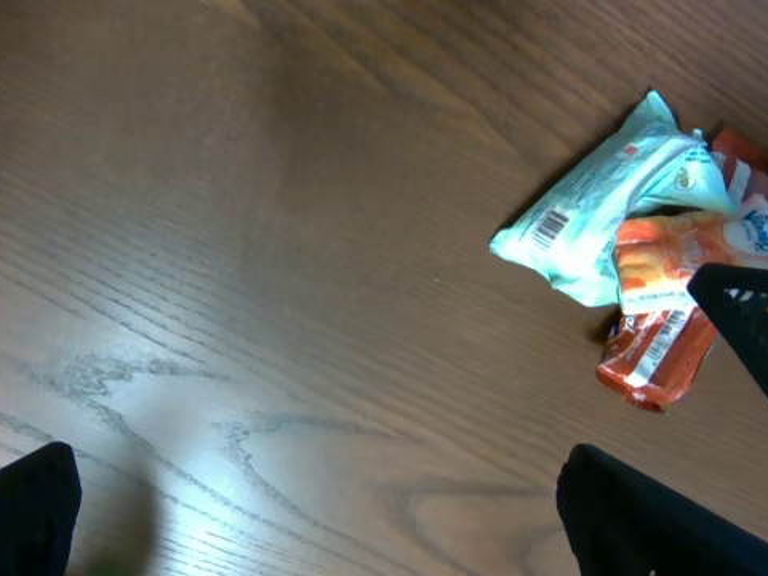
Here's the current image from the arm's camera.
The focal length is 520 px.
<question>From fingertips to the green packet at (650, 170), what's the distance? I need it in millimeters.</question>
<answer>The gap is 261 mm.</answer>
